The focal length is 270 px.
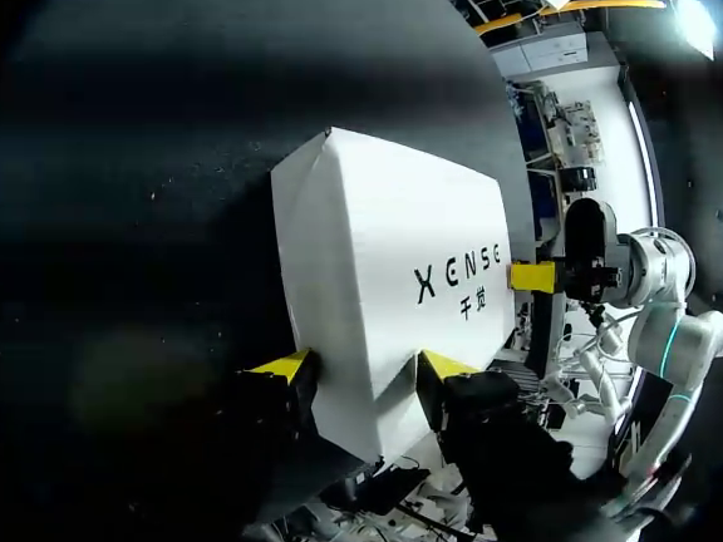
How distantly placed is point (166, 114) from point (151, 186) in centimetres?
3.1

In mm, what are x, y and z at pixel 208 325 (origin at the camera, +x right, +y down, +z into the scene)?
(-60, 22, 91)

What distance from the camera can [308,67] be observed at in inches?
4.61

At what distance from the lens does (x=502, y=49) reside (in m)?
2.303

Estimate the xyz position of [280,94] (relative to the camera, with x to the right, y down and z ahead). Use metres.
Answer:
(-0.042, -0.088, 0.108)

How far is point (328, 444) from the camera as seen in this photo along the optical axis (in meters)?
0.130

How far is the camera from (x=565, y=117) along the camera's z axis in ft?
9.663

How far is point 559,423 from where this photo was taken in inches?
145.58

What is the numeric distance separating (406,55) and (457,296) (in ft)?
0.728

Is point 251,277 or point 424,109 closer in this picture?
point 251,277

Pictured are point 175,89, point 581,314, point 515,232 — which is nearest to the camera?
point 175,89

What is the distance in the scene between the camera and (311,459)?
12.1cm

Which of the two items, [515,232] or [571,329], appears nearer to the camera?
[515,232]

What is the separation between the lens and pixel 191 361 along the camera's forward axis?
0.084 m

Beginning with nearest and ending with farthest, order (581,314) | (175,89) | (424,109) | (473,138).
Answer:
1. (175,89)
2. (424,109)
3. (473,138)
4. (581,314)

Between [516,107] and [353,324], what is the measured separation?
4.133m

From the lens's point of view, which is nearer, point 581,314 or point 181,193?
point 181,193

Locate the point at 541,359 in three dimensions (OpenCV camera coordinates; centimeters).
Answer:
(93.5, 48.0, 110.1)

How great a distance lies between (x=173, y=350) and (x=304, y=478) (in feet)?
0.341

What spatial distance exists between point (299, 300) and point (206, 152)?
74mm

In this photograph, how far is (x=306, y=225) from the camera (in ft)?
0.323

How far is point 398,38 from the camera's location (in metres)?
0.181

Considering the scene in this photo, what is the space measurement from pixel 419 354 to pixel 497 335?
0.119 meters
